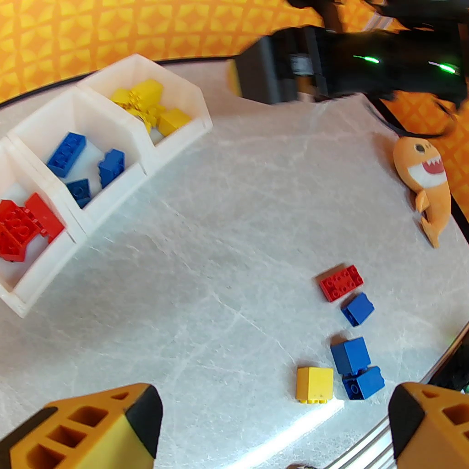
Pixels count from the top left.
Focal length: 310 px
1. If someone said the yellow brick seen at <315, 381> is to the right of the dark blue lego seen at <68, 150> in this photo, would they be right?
yes
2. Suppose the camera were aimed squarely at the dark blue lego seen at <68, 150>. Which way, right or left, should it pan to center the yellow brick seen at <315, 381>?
right
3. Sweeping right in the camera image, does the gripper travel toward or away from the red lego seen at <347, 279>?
toward
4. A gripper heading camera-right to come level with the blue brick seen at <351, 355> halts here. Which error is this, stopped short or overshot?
stopped short
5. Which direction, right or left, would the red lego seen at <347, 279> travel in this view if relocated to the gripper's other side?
left
